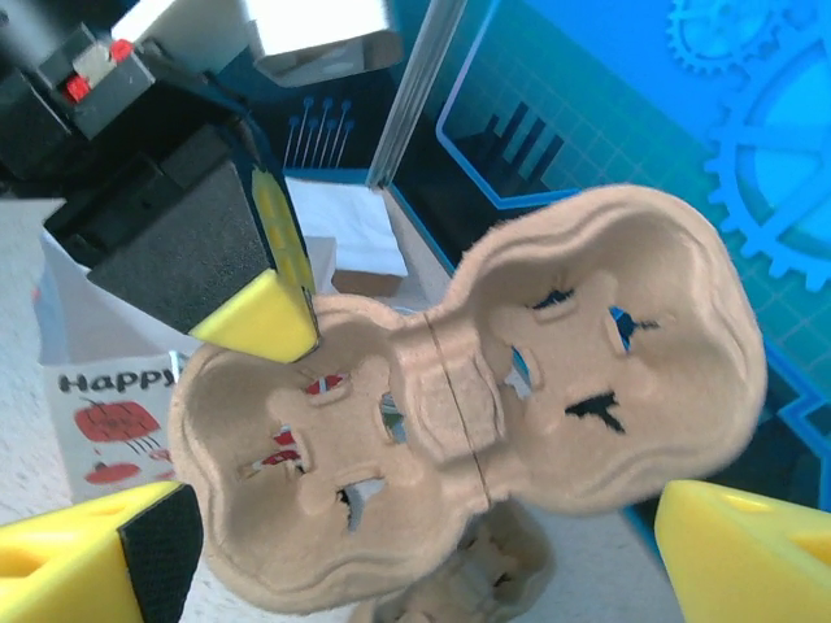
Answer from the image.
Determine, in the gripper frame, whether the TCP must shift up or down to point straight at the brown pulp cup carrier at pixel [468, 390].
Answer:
Down.
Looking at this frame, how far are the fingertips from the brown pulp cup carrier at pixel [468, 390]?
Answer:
8.7 centimetres.
